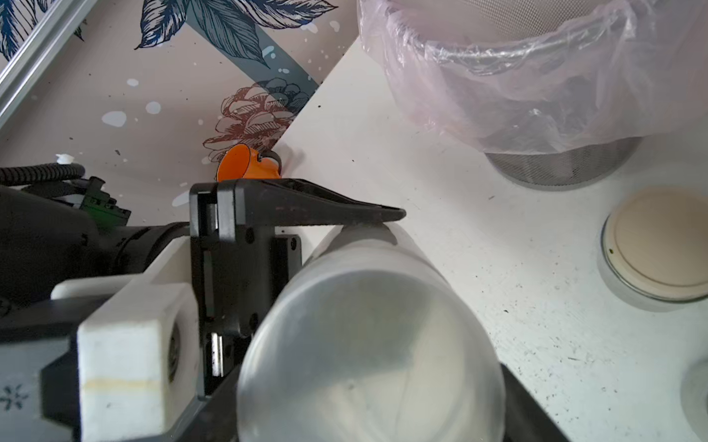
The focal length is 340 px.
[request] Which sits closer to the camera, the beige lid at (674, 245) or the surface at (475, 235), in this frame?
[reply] the beige lid at (674, 245)
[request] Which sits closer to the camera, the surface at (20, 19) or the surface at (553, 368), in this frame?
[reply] the surface at (553, 368)
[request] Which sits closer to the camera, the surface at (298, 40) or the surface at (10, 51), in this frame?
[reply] the surface at (10, 51)
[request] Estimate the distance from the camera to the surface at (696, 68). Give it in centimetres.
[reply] approximately 18.0 centimeters
